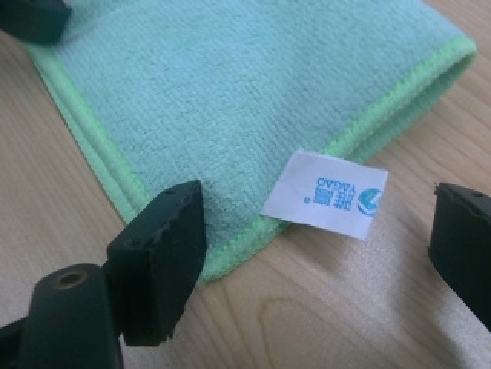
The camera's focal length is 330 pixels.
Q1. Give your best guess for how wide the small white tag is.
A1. 2.2 centimetres

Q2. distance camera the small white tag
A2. 10.4 centimetres

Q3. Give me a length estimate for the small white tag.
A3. 3.2 centimetres

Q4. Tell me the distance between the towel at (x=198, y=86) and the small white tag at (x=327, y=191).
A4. 6.3 centimetres

